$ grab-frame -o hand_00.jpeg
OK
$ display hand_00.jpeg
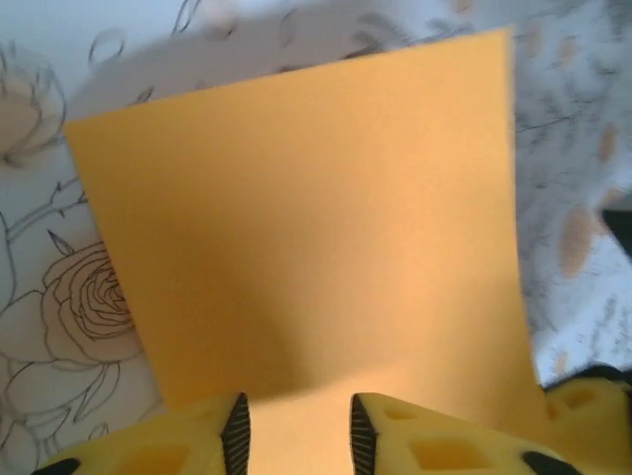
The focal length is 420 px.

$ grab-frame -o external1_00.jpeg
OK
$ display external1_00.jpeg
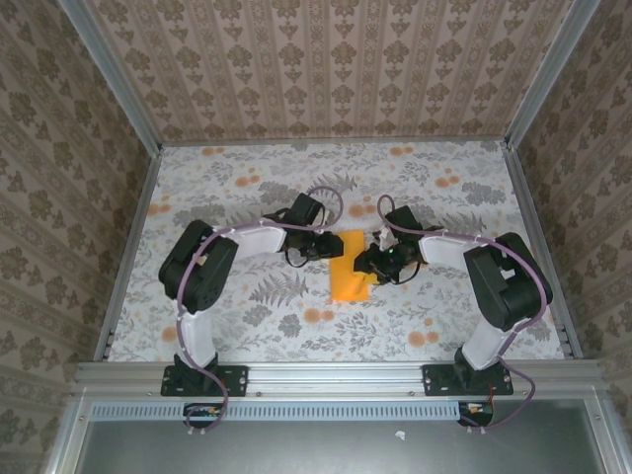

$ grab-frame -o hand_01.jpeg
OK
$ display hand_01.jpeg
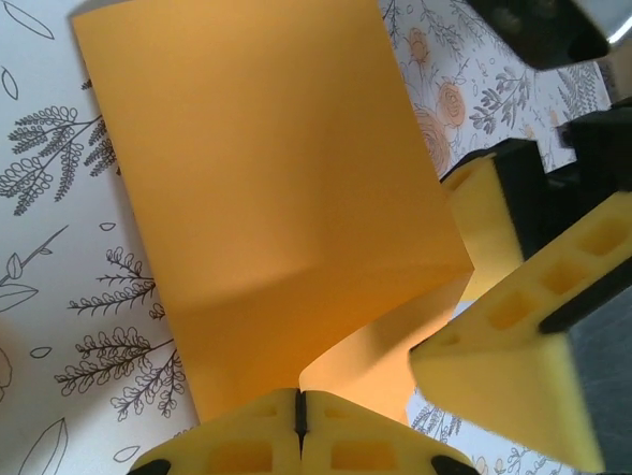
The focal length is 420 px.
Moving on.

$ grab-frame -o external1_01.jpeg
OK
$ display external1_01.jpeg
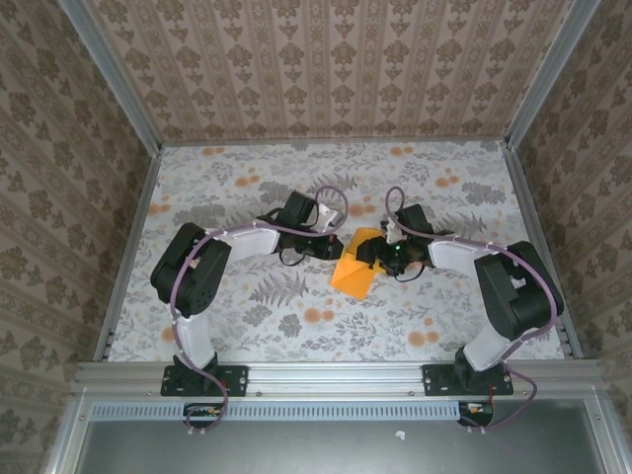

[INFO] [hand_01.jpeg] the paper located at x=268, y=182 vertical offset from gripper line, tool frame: Up: 1.5 in
